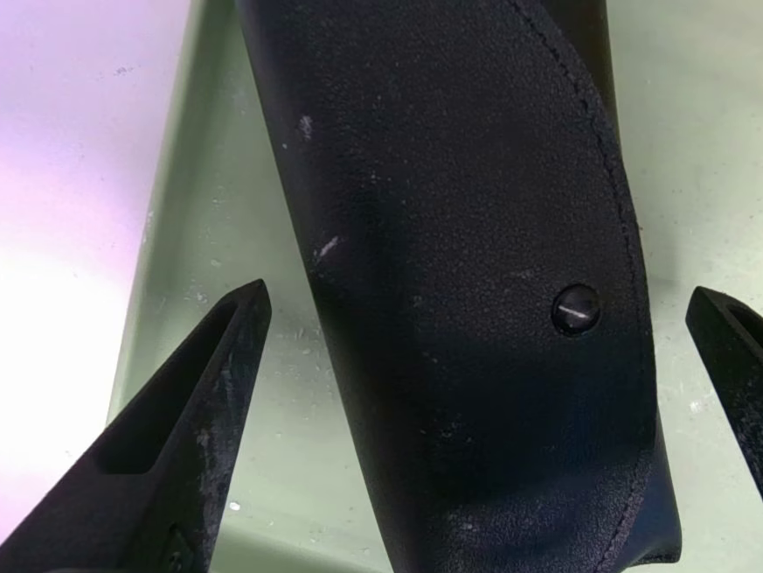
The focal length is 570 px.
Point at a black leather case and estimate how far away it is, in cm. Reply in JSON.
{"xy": [469, 289], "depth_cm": 10.3}
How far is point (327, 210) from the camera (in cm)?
10.0
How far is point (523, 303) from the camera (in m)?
0.105
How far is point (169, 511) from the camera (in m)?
0.075
